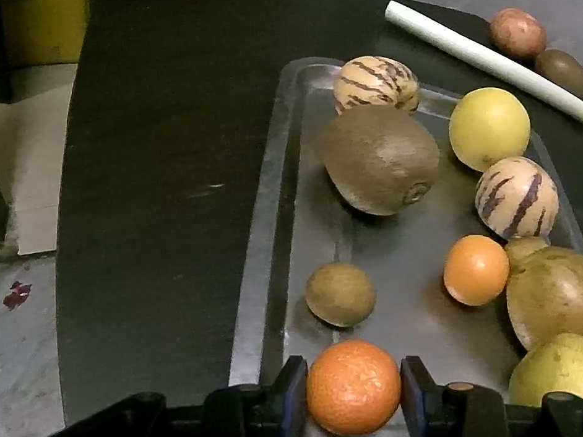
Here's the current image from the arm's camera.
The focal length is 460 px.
Input: need width of the kiwi at pixel x=378, y=156
I need it in centimetres. Just the number.
Output: 5.5
Input: which is deeper the small orange at pixel x=354, y=382 or the small round brown fruit at pixel x=519, y=36
Output: small round brown fruit
Input: How far does the camera sit from the kiwi at pixel x=378, y=156? I need it in centimetres. Just the number.
Output: 22.0
